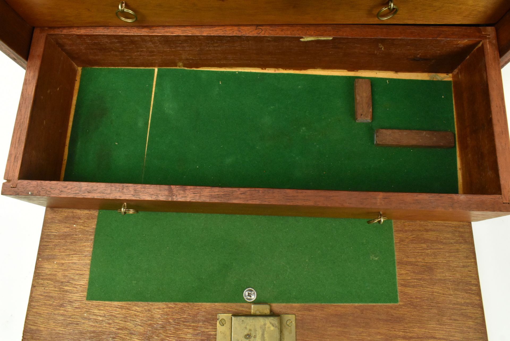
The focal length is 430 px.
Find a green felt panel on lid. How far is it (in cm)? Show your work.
Location: (242, 259)
Edge pixels: (92, 257), (392, 262)
Span in pixels = √((392 - 92)² + (262 - 257)²) = 300 px
True span ≈ 28.1 cm
Depth = focal length · true span / span in pixels = 430 · 28.1 / 300 = 40.3 cm
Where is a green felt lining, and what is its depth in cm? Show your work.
Location: (257, 132)
Edge pixels: (73, 123), (453, 129)
Span in pixels = √((453 - 73)² + (129 - 123)²) = 380 px
True span ≈ 36.5 cm
Depth = focal length · true span / span in pixels = 430 · 36.5 / 380 = 41.3 cm
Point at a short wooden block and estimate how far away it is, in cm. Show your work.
Location: (414, 139)
Edge pixels: (376, 137), (454, 140)
Span in pixels = √((454 - 376)² + (140 - 137)²) = 78 px
True span ≈ 7.4 cm
Depth = focal length · true span / span in pixels = 430 · 7.4 / 78 = 40.8 cm
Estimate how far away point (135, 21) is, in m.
0.364
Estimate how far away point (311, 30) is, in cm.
36.7
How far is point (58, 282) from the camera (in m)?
0.391
